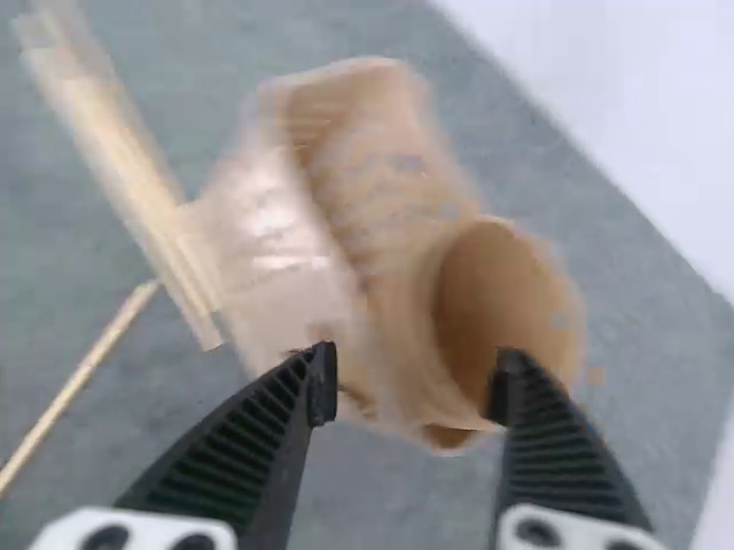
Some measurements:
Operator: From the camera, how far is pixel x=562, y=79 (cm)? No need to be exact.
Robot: Looks like 43 centimetres.
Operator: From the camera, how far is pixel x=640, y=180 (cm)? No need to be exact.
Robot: Looks like 48 centimetres.
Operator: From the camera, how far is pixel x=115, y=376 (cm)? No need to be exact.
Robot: Looks like 29 centimetres.
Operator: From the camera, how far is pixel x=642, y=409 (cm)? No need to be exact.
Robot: Looks like 50 centimetres.
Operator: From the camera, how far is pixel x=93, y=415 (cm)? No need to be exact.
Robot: Looks like 29 centimetres.
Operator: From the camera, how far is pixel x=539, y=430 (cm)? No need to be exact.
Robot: Looks like 10 centimetres.
